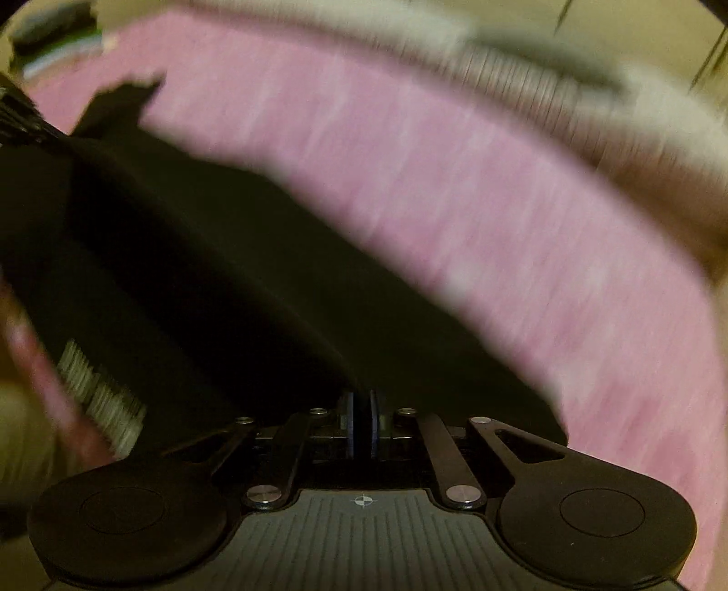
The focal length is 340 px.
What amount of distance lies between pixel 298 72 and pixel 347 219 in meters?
0.40

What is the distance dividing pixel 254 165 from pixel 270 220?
0.11 meters

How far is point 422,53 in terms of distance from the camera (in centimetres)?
54.8

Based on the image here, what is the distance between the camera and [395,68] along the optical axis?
57.9cm

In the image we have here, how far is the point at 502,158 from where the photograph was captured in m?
0.48

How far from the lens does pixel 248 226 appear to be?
0.29m

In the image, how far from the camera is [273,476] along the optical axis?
0.06 meters

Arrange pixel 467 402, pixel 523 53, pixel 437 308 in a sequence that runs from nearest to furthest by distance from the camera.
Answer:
1. pixel 467 402
2. pixel 437 308
3. pixel 523 53

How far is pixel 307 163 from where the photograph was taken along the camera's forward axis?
14.87 inches

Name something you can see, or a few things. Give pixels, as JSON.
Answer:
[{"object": "similar white marking", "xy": [100, 400]}]

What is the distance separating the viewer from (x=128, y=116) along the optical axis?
33.6cm

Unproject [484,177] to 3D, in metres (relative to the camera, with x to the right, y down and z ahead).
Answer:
(0.176, -0.204, 0.443)

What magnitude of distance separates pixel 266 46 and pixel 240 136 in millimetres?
411

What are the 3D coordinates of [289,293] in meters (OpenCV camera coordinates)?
(-0.060, -0.019, 0.268)

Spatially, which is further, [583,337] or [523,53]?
[523,53]

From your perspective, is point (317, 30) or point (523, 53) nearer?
point (523, 53)

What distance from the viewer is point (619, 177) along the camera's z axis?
0.51m

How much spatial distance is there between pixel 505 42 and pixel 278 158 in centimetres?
55.4
